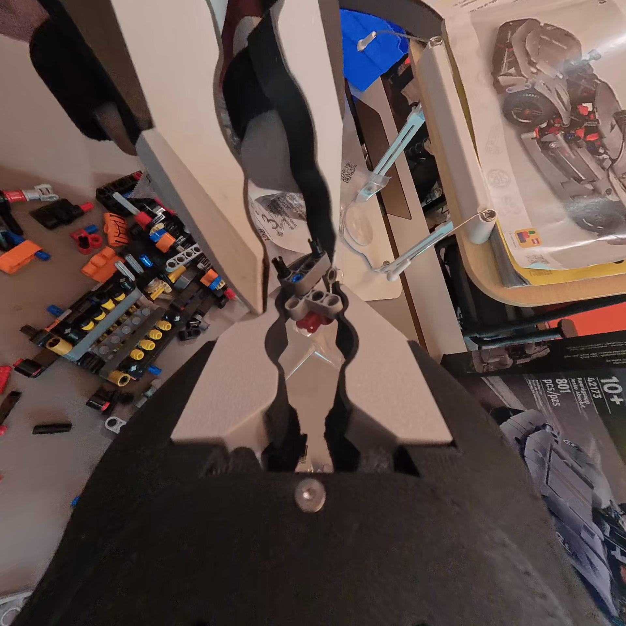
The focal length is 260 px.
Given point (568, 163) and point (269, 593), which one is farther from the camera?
point (568, 163)

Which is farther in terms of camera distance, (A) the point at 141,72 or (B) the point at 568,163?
(B) the point at 568,163

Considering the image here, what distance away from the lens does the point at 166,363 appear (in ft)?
0.662

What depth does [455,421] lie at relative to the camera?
0.067 m

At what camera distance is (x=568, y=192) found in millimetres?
218

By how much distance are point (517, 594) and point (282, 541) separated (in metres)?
0.036

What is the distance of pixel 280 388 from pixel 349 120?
21.82 inches

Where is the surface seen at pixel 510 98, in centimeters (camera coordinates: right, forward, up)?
(17.5, 23.3, 19.0)

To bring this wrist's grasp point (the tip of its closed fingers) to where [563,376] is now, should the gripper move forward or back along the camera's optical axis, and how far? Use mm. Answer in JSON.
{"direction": "forward", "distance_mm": 161}

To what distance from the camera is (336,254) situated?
0.354 m

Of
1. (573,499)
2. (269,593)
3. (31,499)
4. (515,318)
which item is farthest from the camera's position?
(515,318)

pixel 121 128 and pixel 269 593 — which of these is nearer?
pixel 269 593

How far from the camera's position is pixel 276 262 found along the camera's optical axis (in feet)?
0.378

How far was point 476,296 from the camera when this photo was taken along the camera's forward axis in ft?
3.816

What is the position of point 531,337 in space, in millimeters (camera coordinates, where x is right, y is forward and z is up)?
(902, 1084, -103)

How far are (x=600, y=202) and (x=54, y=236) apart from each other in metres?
0.412

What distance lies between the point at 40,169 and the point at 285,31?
0.204m

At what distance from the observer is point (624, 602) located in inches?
11.33

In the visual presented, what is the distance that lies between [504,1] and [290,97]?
368 mm

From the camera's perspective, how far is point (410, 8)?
0.297 metres

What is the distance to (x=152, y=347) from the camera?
6.76 inches

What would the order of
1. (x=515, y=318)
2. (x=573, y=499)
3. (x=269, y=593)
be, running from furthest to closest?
(x=515, y=318)
(x=573, y=499)
(x=269, y=593)

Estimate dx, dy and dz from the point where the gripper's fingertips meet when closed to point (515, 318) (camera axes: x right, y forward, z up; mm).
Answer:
(805, 891, -36)

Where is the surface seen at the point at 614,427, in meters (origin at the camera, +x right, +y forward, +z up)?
(0.327, 0.285, -0.124)

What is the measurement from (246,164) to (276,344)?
0.096 metres

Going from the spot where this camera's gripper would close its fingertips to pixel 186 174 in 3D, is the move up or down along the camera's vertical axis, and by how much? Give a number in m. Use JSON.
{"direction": "up", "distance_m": 0.024}

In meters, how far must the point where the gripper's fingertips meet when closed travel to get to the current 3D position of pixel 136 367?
0.121
